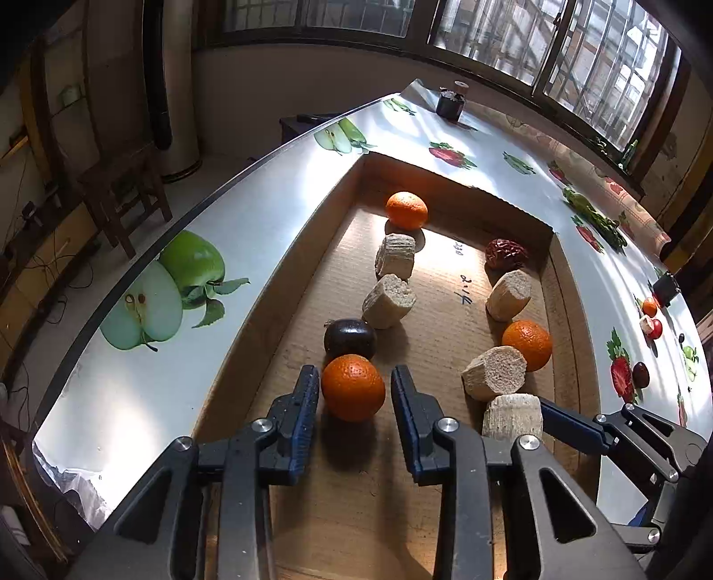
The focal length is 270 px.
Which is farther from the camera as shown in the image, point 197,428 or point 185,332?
point 185,332

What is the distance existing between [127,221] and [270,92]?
107.3cm

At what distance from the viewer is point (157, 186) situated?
1037 mm

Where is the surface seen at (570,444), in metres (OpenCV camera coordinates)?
(0.117, 0.078, 0.099)

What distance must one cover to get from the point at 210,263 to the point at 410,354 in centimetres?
13.6

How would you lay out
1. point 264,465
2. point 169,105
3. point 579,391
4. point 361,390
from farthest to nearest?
1. point 169,105
2. point 579,391
3. point 361,390
4. point 264,465

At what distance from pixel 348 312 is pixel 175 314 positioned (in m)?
0.105

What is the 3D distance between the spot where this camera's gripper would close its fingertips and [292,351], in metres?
0.037

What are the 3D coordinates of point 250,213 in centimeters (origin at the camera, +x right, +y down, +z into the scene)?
(-7.7, -6.4, 18.3)

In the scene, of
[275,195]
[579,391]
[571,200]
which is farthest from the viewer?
[571,200]

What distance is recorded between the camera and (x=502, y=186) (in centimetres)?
32.2

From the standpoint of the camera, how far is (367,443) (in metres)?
0.122

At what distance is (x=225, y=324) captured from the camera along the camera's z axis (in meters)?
0.146

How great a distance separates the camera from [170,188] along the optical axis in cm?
134.2

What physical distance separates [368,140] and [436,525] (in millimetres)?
384

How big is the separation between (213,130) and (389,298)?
194.6 centimetres

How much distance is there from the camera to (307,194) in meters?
0.218

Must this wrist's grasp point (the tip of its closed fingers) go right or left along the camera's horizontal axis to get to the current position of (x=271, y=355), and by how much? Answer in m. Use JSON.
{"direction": "left", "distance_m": 0.044}

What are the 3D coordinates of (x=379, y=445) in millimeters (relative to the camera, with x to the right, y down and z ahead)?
(12, 72, 122)

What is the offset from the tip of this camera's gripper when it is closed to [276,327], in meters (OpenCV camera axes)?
(-0.041, -0.021, 0.009)

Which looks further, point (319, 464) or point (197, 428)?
point (319, 464)

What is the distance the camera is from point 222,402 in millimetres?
98

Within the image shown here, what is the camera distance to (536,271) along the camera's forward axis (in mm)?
225

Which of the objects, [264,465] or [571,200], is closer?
[264,465]

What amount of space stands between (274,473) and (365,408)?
54 mm

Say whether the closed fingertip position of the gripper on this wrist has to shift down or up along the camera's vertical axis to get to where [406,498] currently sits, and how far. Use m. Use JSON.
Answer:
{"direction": "down", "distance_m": 0.063}

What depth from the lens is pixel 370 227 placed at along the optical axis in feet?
0.697
